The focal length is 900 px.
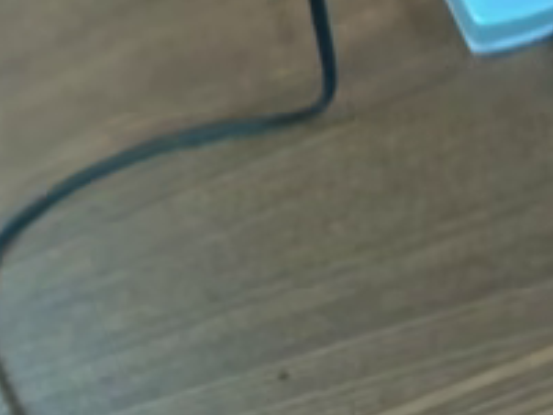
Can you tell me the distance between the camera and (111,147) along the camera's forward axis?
32.7 centimetres

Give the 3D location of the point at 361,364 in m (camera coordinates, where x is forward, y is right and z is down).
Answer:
(0.295, 0.027, 0.051)

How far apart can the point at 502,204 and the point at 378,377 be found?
0.07m

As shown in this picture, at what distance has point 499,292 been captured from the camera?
292 mm

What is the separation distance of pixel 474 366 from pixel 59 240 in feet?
0.49

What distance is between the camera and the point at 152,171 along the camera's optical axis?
12.66 inches

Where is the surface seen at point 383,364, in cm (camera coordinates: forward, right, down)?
(29.4, 3.4, 5.1)

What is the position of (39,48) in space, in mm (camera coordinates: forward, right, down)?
(341, -92, -62)

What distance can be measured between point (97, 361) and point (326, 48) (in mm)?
137

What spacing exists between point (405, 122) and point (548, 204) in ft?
0.17

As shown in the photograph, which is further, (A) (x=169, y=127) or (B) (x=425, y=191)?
(A) (x=169, y=127)

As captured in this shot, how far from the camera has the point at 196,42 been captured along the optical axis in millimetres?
329

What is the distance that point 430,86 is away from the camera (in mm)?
310

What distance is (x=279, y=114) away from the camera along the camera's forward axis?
31.7 centimetres

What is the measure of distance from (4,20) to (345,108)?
14.0 cm

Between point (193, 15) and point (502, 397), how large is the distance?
17.1 centimetres

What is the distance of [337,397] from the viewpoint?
0.964 ft

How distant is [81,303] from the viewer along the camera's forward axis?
12.44 inches

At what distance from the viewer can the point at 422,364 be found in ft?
0.96
